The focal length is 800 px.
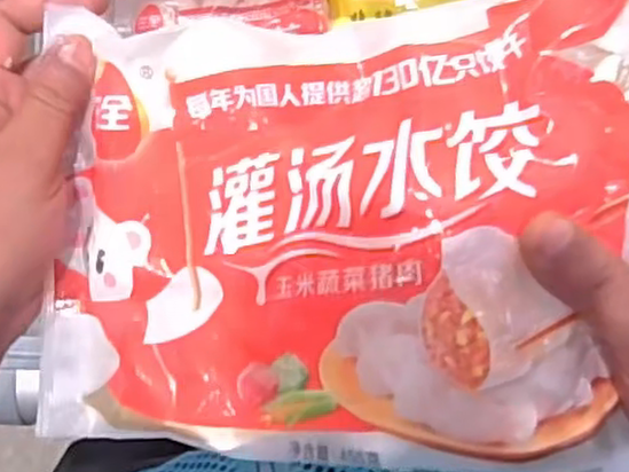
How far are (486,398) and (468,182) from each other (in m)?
0.07

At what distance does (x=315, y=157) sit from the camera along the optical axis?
0.30 meters

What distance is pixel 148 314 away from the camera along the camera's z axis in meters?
0.33

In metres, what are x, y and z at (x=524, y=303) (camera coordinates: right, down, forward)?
(0.071, 0.023, 0.286)

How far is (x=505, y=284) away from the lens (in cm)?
28.4

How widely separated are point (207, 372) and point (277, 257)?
5.5cm

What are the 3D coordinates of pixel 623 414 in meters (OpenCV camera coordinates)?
(0.109, 0.063, 0.301)

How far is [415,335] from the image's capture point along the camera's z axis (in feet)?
0.94

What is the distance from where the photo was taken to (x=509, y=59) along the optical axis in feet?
0.94

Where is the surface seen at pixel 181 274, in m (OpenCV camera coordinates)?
(-0.054, 0.015, 0.321)

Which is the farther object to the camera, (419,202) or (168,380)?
(168,380)

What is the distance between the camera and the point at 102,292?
33.1cm

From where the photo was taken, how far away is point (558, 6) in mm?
283

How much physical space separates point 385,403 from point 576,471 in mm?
68

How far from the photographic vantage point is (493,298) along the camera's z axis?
28.3cm

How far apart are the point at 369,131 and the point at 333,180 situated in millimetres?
22

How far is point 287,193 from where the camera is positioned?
1.003ft

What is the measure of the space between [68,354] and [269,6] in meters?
0.62

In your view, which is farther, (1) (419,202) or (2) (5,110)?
(2) (5,110)

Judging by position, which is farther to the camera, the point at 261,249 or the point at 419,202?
the point at 261,249

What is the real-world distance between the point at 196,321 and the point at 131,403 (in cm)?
4.6
